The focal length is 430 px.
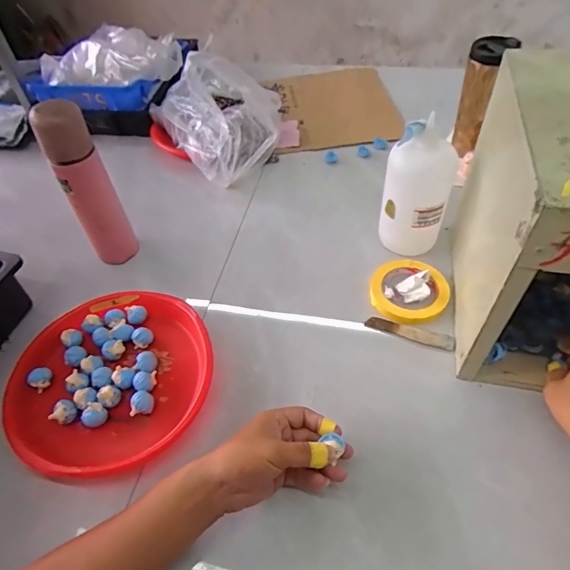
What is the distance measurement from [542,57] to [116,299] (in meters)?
0.614

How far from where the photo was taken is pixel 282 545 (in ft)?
1.465

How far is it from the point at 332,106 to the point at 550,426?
0.774 m

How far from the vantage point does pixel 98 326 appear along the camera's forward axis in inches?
23.48

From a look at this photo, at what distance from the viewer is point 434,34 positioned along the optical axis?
6.235 feet

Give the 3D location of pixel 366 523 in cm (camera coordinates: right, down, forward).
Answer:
(8.6, 25.3, 45.9)

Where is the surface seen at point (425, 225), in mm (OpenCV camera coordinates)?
(203, -87, 625)

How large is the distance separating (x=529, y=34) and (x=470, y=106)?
59.09 inches

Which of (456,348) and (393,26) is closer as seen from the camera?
(456,348)

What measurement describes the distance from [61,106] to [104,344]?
1.026 feet

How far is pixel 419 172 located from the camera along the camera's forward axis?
0.582 metres

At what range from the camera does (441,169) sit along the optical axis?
579 millimetres

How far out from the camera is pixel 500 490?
451mm

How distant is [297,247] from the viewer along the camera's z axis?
0.712 m

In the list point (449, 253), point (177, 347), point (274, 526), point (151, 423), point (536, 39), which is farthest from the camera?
point (536, 39)

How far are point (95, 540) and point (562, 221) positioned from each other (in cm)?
49.3

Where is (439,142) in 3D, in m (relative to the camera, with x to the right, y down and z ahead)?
(0.201, -0.186, 0.562)

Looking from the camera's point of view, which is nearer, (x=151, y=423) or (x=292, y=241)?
(x=151, y=423)

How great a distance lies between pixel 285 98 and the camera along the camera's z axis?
1.012 metres

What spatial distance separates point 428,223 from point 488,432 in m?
0.290

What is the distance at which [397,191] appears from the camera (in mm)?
611

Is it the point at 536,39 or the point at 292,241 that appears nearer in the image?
the point at 292,241

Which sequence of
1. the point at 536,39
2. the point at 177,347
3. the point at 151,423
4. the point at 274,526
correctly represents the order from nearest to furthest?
the point at 274,526, the point at 151,423, the point at 177,347, the point at 536,39
